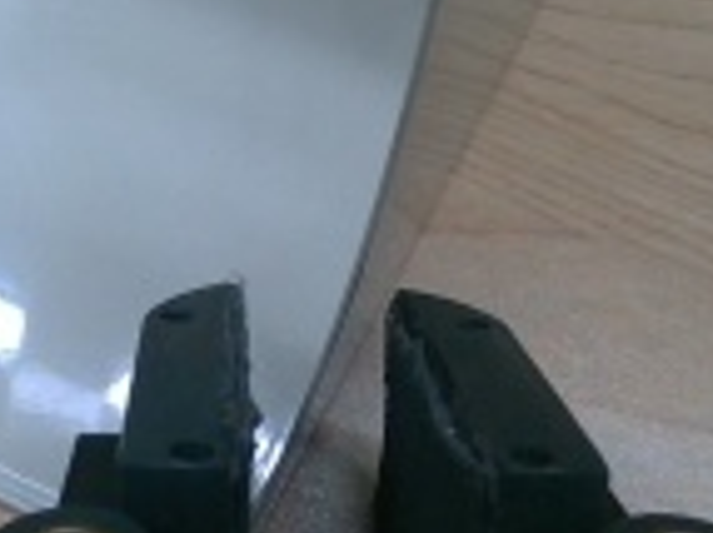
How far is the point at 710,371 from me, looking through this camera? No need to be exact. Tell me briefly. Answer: Roughly 12 cm.
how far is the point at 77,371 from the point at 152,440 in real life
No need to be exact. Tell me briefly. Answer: I get 5 cm.
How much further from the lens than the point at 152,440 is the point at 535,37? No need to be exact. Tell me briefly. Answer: My estimate is 8 cm.
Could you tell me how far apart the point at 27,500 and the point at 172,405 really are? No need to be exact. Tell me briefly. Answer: approx 4 cm
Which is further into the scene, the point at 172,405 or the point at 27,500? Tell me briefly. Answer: The point at 27,500, it's more distant.
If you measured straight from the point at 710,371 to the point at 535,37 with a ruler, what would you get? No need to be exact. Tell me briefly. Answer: About 5 cm.
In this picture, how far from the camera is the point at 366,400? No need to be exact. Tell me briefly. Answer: About 12 cm.
